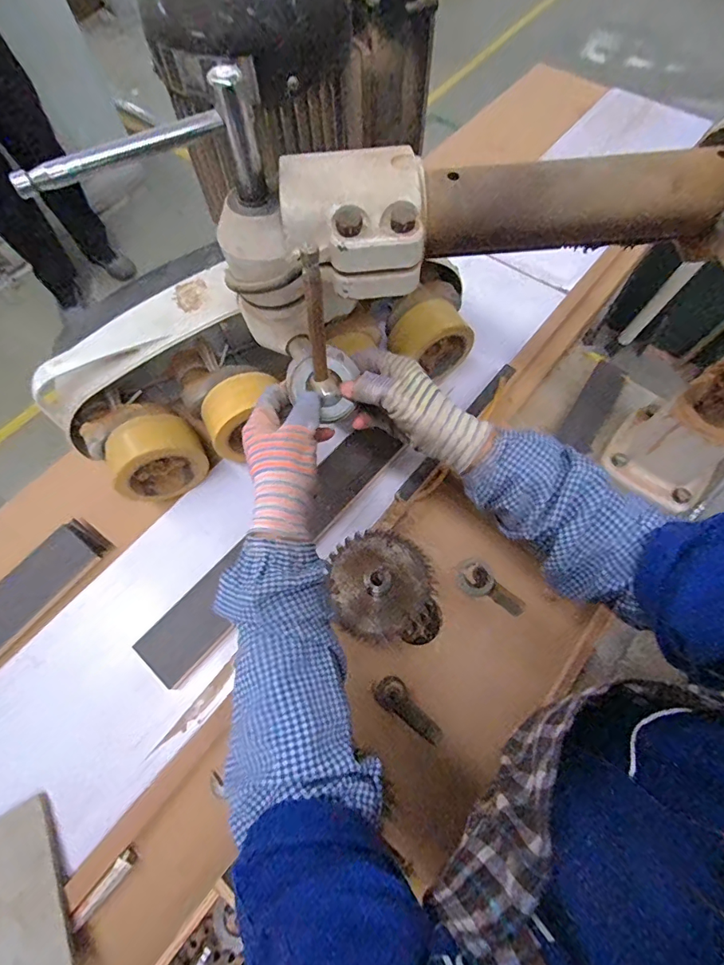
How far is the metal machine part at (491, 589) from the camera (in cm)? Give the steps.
Edges: (462, 564), (518, 616)
Actual size ~ 9.9 cm
Apparent size = sqrt((518 - 462)**2 + (616 - 564)**2) = 76 px
Focal length ~ 450 px
Distance from the camera = focal length * actual size / apparent size = 450 * 9.9 / 76 = 58.6 cm
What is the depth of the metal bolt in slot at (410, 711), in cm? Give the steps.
Edges: (380, 680), (435, 745)
Actual size ~ 10.0 cm
Apparent size = sqrt((435 - 380)**2 + (745 - 680)**2) = 85 px
Distance from the camera = focal length * actual size / apparent size = 450 * 10.0 / 85 = 52.9 cm
